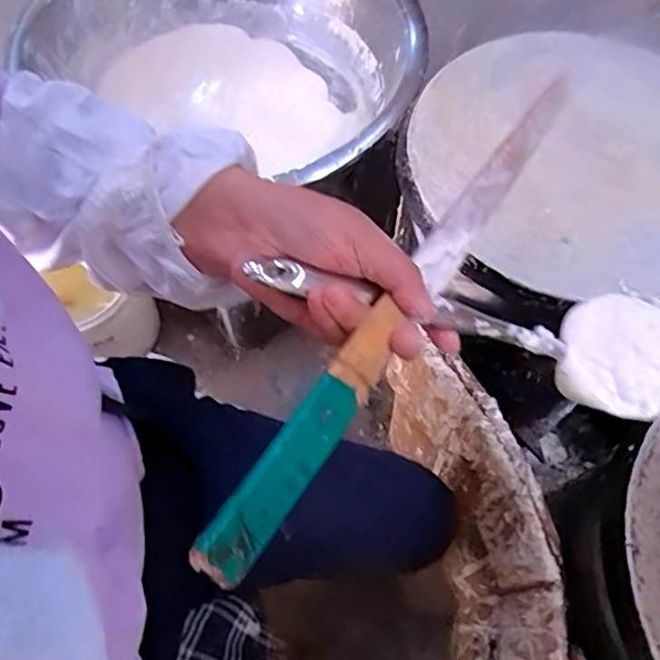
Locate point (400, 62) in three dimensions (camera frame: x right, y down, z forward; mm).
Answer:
(106, -405, 904)

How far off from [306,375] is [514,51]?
71.0 centimetres

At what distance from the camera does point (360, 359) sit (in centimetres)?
31.2

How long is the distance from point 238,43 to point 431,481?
3.053 ft

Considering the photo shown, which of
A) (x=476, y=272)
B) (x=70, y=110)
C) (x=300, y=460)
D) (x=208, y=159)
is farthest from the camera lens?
(x=476, y=272)

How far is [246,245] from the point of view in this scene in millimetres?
321

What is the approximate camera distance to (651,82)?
745mm

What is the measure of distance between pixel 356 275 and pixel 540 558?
0.370 m

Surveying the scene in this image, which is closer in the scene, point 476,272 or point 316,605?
point 476,272

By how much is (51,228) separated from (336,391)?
232 mm

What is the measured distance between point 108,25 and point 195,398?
0.837 meters

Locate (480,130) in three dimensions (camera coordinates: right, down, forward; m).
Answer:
(0.171, -0.226, 0.676)

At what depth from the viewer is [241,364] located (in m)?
1.282

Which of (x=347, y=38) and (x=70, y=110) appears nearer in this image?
(x=70, y=110)

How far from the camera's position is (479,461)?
2.106 feet

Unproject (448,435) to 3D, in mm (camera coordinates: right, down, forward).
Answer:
(141, 126, 712)

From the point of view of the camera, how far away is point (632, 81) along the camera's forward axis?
29.34 inches

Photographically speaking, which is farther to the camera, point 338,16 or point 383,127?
point 338,16

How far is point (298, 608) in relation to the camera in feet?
3.410

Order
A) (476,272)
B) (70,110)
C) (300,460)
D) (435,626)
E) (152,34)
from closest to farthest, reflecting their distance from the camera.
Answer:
(300,460), (70,110), (476,272), (435,626), (152,34)

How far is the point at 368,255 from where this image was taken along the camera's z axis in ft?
1.050

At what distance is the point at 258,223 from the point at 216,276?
0.049 metres

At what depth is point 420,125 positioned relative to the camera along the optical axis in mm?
685
